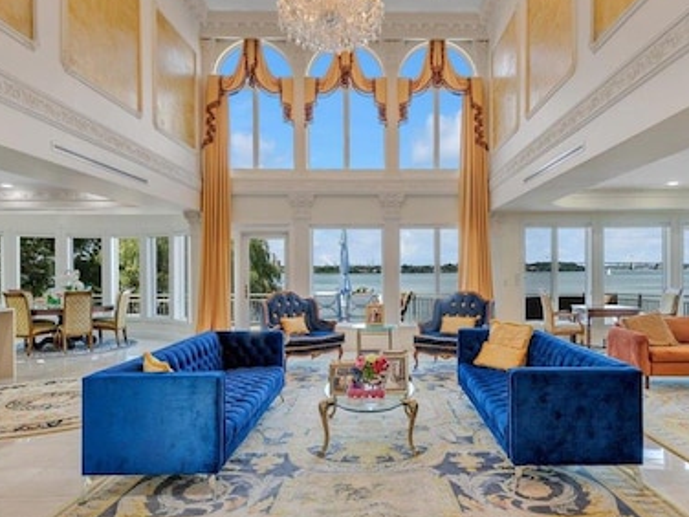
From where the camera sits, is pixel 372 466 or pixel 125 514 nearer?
pixel 125 514

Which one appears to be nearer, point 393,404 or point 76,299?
point 393,404

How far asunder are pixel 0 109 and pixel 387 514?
4.47m

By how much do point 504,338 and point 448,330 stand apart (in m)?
2.20

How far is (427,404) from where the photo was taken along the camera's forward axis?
5.35 meters

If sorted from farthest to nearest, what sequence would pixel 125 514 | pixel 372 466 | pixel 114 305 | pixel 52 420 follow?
pixel 114 305, pixel 52 420, pixel 372 466, pixel 125 514

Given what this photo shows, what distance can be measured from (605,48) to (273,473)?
446 cm

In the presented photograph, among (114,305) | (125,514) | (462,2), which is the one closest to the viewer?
(125,514)

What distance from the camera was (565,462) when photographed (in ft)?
10.4

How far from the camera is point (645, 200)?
31.9 feet

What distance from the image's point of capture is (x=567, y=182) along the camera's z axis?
5935 mm

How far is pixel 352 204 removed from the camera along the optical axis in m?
9.60

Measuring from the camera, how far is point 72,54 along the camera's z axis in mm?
5476

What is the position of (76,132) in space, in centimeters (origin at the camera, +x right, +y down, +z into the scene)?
(-278, -130, 553)

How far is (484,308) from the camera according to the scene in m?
7.54

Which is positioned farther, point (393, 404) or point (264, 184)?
point (264, 184)

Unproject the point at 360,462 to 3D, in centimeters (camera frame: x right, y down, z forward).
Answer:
(14, 159, 380)

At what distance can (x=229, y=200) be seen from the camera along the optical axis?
9.45 metres

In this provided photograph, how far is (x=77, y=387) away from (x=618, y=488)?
629cm

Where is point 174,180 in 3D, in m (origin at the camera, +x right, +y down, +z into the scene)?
(-2.64, -1.22, 8.23)

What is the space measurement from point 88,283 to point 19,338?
9.79 feet

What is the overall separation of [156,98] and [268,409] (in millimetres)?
4937

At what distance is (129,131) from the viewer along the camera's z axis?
666 cm
